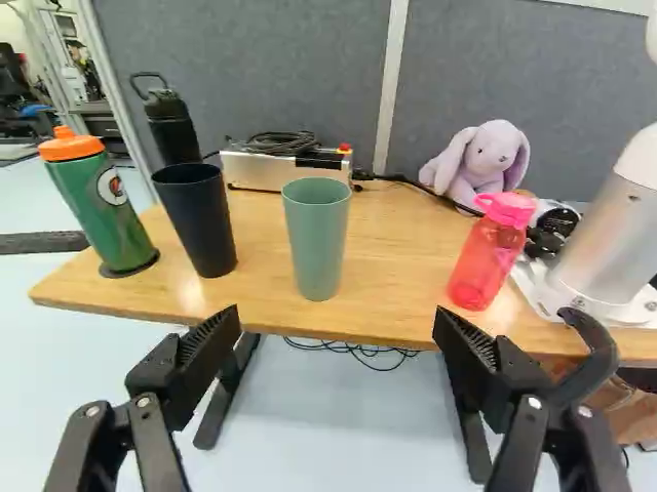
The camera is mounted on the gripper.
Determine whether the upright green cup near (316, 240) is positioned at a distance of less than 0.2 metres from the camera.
no

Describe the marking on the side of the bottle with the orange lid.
It has a round, dark emblem with a white letter G and an orange lightning bolt.

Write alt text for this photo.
Two black robot grippers face a wooden tabletop holding cups, bottles, a metal box and a lavender plush bunny.

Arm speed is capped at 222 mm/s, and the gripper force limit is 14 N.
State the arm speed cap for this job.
222 mm/s

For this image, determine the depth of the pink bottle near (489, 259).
approx. 0.319 metres

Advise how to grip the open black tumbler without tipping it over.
Close the jaws gently around the middle of its sides and lift it straight up, keeping it upright.

